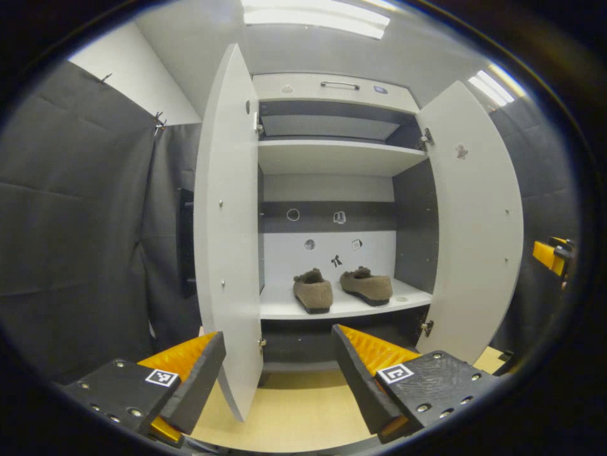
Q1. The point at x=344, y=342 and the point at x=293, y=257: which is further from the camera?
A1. The point at x=293, y=257 is farther.

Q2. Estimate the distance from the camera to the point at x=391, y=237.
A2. Roughly 73.5 cm.

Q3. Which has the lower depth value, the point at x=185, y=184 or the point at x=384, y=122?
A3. The point at x=384, y=122, I think.

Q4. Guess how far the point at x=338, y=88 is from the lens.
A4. The depth is 48.6 cm.

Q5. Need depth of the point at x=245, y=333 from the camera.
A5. I'd say 28.7 cm.

